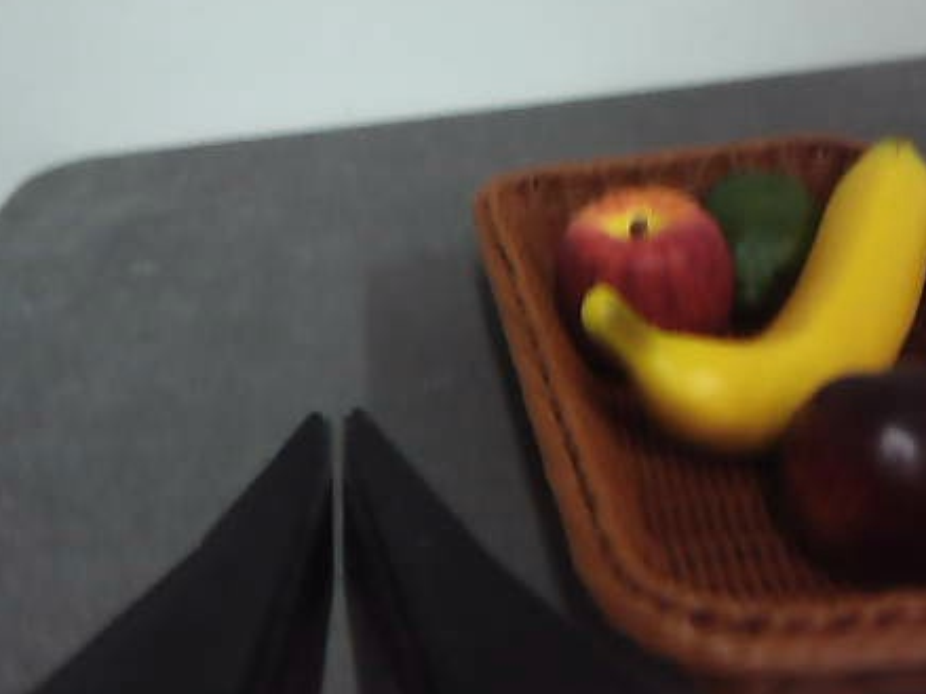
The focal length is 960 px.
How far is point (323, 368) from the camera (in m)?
0.448
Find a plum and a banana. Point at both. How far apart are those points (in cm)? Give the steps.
Plum: at (889, 467), depth ≈ 26.1 cm
Banana: at (798, 325), depth ≈ 34.2 cm
Difference across the image ≈ 3.2 cm
Depth difference = 34.2 − 26.1 = 8.1 cm
Straight-line distance = √(difference across the image² + depth difference²) = √(3.2² + 8.1²) = 8.7 cm
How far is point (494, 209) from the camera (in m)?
0.442
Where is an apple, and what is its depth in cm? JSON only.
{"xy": [644, 256], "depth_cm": 36.1}
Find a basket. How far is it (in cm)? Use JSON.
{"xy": [608, 536], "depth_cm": 25.3}
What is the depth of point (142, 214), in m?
0.648
